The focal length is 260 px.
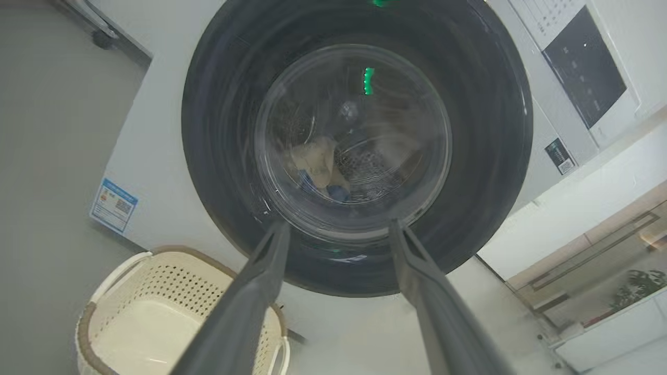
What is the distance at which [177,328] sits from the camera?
447 mm

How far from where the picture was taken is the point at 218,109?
342 millimetres

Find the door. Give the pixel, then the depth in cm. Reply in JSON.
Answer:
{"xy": [479, 156], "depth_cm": 35.6}

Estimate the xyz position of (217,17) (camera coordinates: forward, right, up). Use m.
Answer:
(0.296, -0.142, 0.221)

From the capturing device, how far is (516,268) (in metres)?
2.930

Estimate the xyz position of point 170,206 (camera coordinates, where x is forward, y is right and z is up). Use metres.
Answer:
(0.436, -0.289, -0.011)

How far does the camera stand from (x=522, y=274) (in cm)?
299.4

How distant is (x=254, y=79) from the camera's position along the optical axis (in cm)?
34.3

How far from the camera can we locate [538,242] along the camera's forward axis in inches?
107.90

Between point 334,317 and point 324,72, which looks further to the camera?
point 334,317

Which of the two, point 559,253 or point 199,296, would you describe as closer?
point 199,296

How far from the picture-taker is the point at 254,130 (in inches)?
15.07

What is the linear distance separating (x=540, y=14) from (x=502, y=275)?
337.6 centimetres

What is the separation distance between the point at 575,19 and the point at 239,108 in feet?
1.644

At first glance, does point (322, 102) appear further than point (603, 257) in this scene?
No

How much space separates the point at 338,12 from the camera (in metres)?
0.299

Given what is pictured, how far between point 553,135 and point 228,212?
53.6cm

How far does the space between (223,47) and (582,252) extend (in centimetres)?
394.2

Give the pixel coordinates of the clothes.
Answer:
(315, 161)
